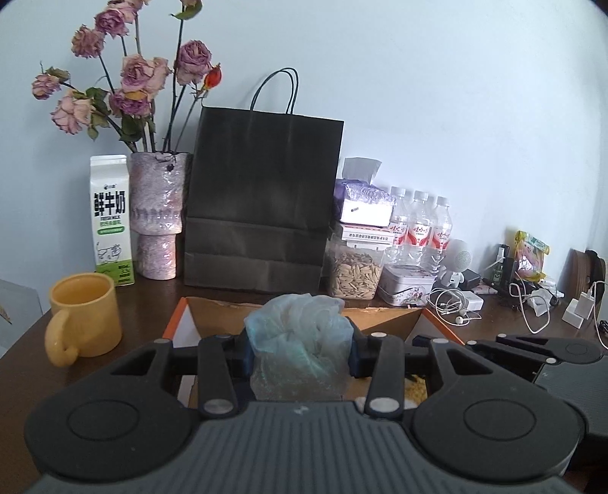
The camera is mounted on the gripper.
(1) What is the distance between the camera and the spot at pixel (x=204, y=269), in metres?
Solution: Roughly 0.499 m
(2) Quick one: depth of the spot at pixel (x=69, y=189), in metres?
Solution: Roughly 0.513 m
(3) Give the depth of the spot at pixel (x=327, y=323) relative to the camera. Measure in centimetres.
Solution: Roughly 12.2 cm
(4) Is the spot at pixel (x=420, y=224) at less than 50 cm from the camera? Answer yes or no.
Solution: No
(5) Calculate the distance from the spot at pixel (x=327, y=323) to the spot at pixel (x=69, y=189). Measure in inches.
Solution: Roughly 28.7 in
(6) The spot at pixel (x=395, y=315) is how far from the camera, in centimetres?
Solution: Roughly 37.2 cm
